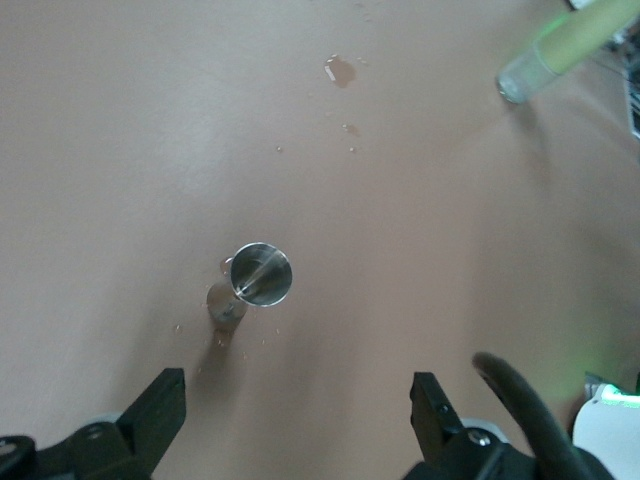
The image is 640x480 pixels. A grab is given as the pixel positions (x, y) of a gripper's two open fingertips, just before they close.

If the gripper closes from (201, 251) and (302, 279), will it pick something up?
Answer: Yes

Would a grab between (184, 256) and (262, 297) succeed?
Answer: No

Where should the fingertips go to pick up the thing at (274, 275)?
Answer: [[223, 247], [278, 316]]

